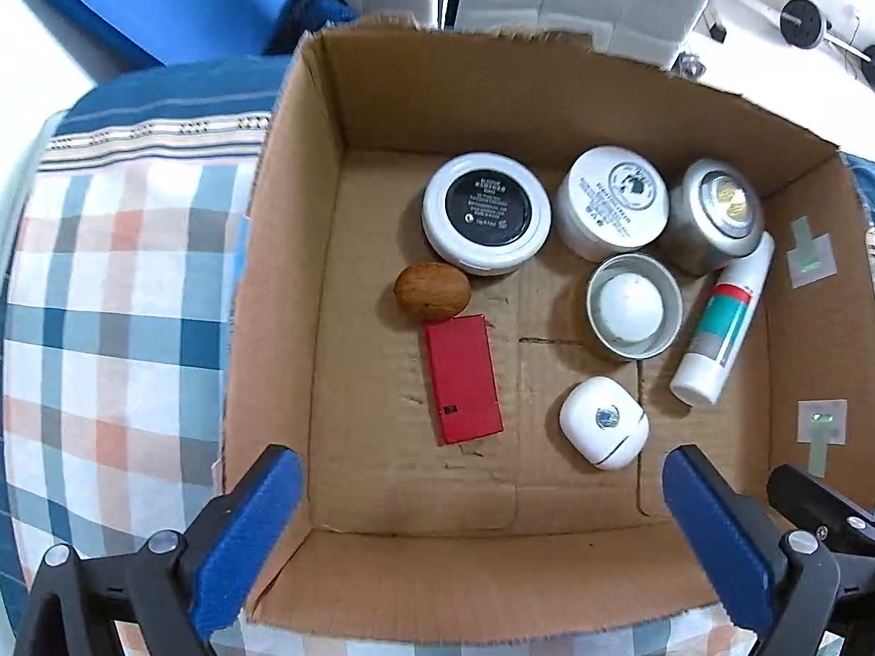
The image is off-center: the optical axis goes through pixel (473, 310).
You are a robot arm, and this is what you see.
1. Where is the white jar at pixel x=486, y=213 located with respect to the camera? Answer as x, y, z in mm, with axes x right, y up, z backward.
4, 58, -241
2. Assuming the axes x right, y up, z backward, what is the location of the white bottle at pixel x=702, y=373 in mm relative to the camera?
136, -33, -245
